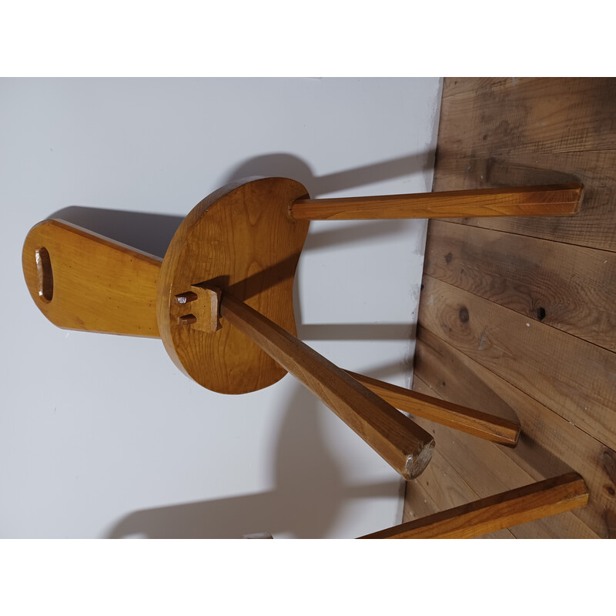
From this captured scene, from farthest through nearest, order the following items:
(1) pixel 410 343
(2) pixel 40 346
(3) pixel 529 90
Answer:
1. (1) pixel 410 343
2. (2) pixel 40 346
3. (3) pixel 529 90

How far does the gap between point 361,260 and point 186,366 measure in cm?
52

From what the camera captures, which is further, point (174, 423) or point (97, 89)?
point (174, 423)

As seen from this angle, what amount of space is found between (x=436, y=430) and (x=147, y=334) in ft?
2.26

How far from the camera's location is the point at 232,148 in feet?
3.20

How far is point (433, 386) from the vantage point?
3.78ft

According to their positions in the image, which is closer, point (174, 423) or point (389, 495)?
point (174, 423)

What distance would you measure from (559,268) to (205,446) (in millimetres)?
818

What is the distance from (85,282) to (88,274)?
2 cm

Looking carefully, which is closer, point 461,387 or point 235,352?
point 235,352

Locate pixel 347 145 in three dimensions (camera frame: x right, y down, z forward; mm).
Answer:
(82, -336, 1034)

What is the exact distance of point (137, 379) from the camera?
1.05 metres

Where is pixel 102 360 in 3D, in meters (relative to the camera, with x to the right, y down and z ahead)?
(-0.42, 0.11, 1.02)

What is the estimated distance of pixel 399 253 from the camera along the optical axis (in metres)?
1.14

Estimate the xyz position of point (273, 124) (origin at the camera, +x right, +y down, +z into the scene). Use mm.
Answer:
(-67, -361, 985)

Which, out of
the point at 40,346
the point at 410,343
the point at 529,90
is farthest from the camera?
the point at 410,343

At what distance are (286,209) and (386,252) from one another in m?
0.36

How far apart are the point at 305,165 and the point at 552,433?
670mm

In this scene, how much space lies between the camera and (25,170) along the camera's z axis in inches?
35.0

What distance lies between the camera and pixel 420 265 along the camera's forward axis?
1.16 m

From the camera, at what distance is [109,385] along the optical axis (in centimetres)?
104

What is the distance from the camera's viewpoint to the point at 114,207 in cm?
95

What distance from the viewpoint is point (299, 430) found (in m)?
1.21
